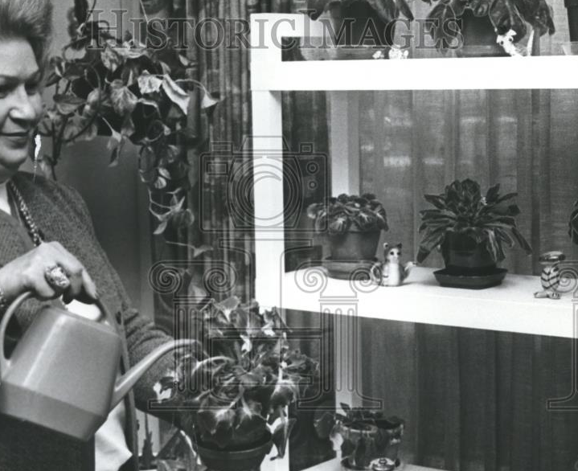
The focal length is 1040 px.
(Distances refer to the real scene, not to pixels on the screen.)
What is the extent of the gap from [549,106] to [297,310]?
2.39ft

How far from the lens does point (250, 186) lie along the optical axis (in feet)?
7.48

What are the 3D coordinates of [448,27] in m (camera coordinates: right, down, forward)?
(0.32, -0.41, 2.06)

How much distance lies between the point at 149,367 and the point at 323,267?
0.54 meters

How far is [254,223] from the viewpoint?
7.46 ft

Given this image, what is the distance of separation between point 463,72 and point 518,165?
377 mm

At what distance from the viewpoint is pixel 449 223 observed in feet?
6.82

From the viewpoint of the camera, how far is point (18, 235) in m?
1.73

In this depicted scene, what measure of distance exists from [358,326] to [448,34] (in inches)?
28.7

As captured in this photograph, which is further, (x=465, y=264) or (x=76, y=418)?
(x=465, y=264)

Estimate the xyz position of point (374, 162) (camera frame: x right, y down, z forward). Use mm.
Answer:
(194, -165, 2367)

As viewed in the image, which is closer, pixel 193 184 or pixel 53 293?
pixel 53 293

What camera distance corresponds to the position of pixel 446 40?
2.11 meters

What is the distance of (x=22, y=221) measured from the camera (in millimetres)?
1763

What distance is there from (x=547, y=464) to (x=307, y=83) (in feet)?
3.23

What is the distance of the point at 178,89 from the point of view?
1962 mm

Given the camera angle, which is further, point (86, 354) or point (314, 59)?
point (314, 59)

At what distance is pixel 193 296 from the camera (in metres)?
2.30

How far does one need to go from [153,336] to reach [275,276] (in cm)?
31

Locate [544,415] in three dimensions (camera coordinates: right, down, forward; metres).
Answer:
(0.55, 0.39, 2.28)

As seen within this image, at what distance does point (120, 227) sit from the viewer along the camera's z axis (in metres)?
2.18
